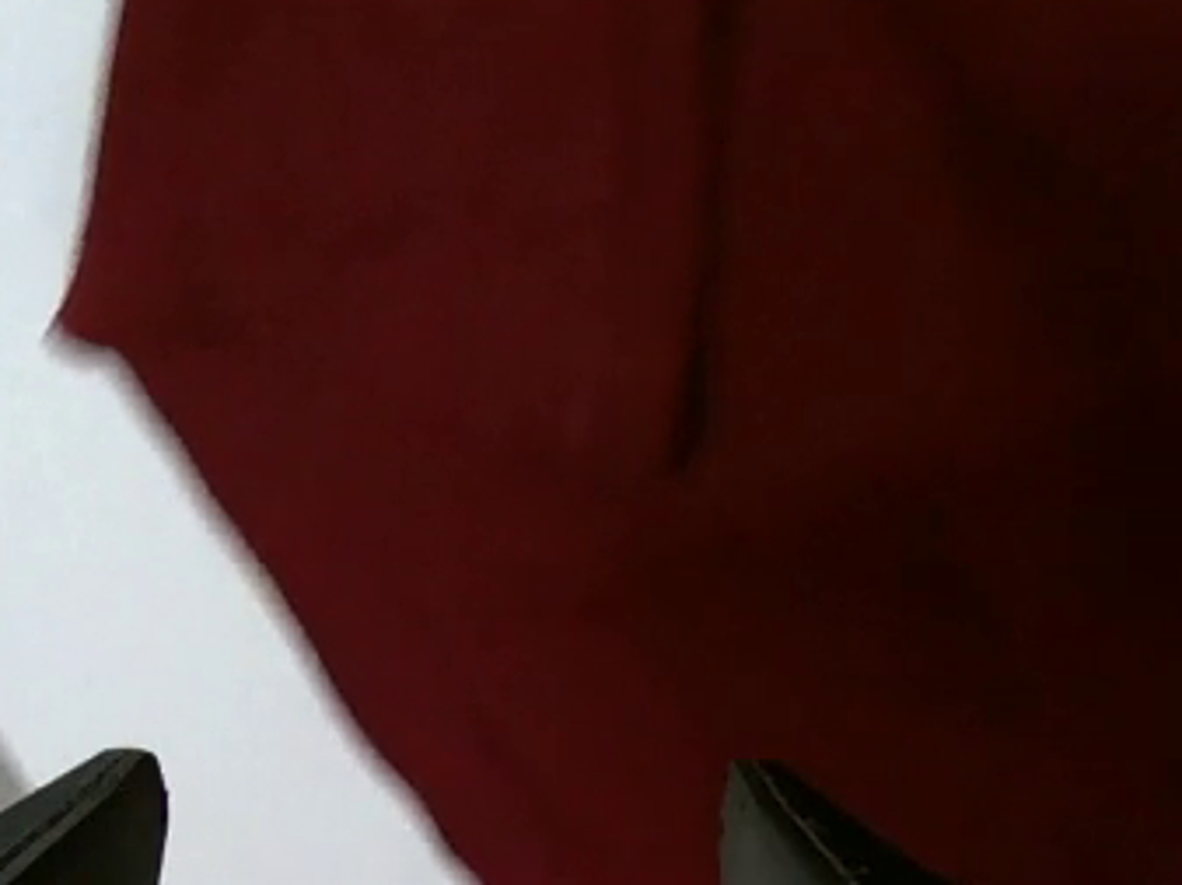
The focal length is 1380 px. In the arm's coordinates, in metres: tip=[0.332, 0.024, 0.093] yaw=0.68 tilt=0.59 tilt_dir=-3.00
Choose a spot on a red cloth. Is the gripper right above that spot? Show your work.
Red cloth: at (935, 295)
Going straight down, the gripper lands at: (707, 500)
Error right in the image ≈ 0.028 m
Error up in the image ≈ 0.038 m
Image right, in the arm's axes = (cos(yaw), sin(yaw)) = (cos(0.68), sin(0.68)) = (0.778, 0.629)
Image up, in the arm's axes = (-sin(yaw), cos(yaw)) = (-0.629, 0.778)
Move = error right · image right + error up · image up = 0.028 · (0.778, 0.629) + 0.038 · (-0.629, 0.778) = (-0.002, 0.047) m
Goal = tip + move = (0.332, 0.024) + (-0.002, 0.047) = (0.330, 0.071) m
Length of the move = √((-0.002)² + 0.047²) = 0.047 m
Lined up (within 0.02 m)? 0.047 ≥ 0.02, so no
